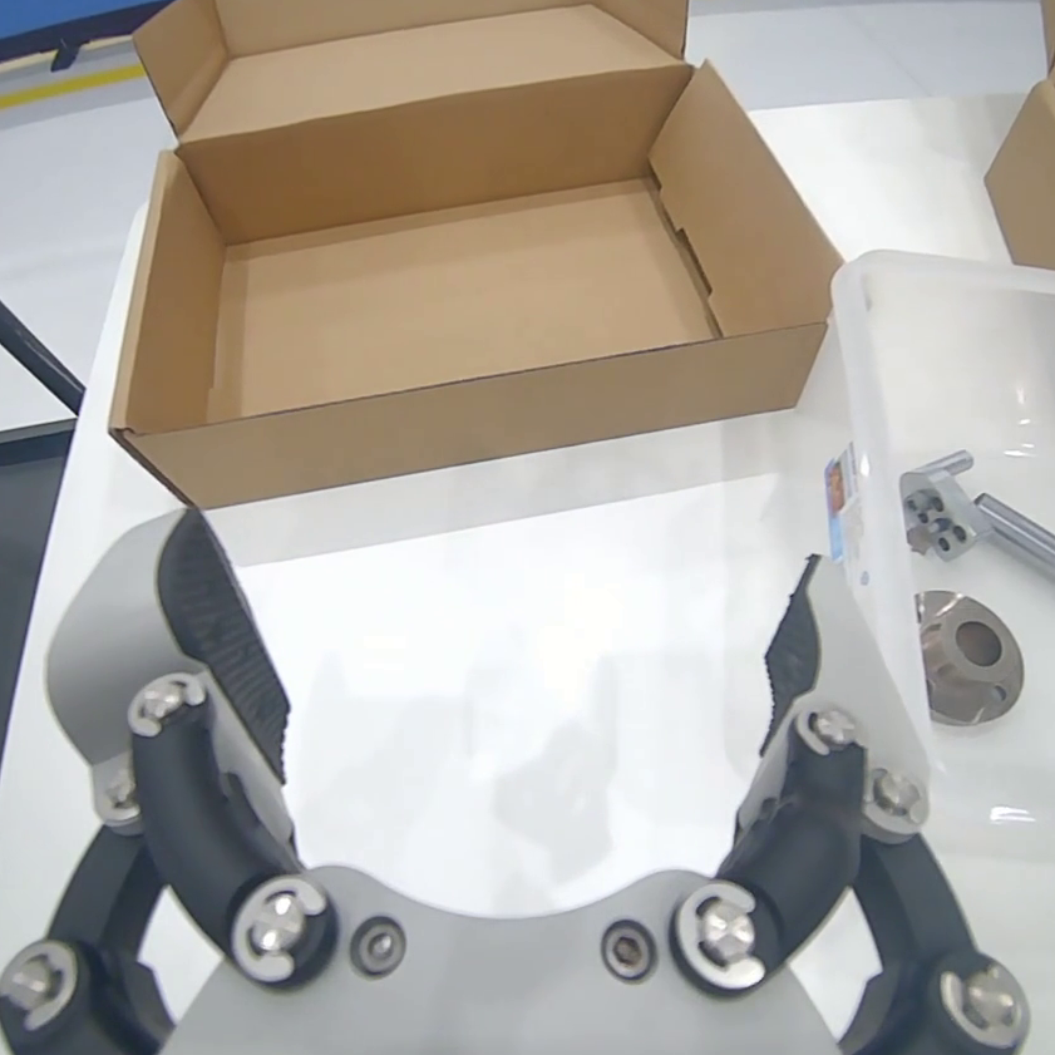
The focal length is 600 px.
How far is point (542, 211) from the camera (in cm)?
38.7
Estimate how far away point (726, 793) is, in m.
0.229
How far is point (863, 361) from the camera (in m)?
0.205
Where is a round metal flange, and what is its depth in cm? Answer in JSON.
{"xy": [971, 654], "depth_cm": 23.9}
